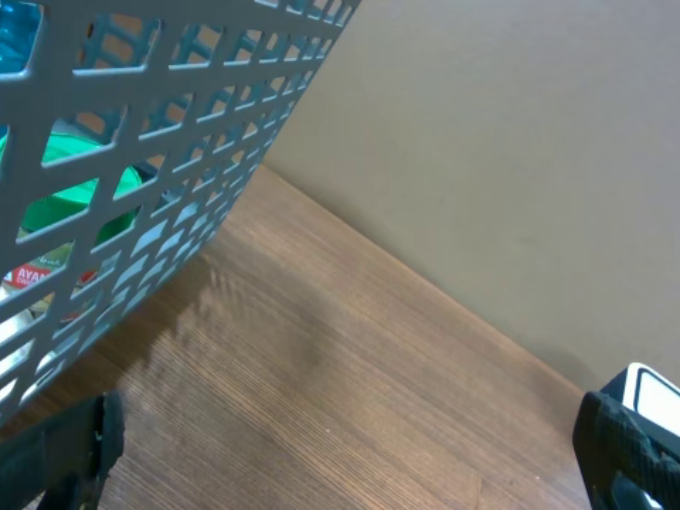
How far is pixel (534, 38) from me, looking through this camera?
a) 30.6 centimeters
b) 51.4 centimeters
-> b)
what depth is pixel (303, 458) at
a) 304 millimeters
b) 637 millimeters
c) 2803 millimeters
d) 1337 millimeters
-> a)
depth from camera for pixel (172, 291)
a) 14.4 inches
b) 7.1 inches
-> a)
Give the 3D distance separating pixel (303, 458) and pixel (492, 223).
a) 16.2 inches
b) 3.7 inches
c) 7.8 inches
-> a)
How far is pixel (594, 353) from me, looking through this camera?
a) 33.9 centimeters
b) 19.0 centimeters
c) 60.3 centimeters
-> c)
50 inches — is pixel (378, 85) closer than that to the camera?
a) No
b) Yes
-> b)
